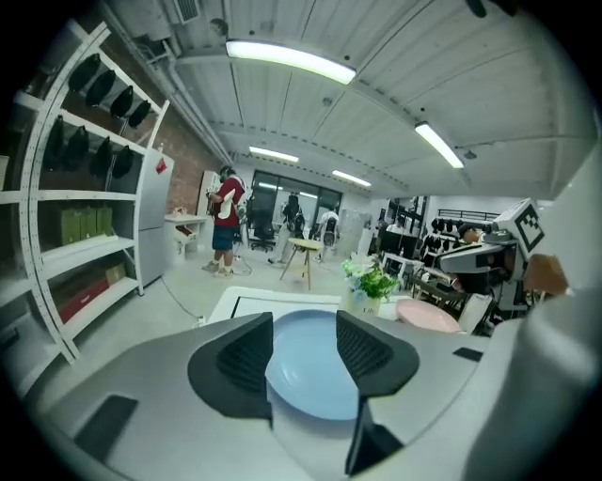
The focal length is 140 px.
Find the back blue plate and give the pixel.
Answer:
(306,376)

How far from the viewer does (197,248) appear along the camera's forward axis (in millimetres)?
2532

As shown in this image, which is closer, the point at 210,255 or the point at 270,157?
the point at 210,255

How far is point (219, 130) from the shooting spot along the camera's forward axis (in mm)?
2431

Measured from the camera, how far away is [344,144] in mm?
2646

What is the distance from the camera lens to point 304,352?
0.806 feet

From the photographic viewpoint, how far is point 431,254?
252.6 centimetres

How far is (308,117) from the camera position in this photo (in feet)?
6.70

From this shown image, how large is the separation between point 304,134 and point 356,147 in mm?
1153

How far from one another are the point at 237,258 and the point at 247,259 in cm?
21.9

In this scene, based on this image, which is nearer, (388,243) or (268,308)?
(268,308)

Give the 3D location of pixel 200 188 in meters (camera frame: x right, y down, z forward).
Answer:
(-2.657, -1.412, 3.127)

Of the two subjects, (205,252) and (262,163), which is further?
(262,163)

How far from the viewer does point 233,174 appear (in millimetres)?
1676

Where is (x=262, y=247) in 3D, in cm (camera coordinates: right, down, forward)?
(-117.2, 15.6, 410.1)

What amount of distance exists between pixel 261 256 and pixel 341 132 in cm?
316.8

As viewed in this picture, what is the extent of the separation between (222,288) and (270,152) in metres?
3.09

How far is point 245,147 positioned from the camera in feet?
11.81
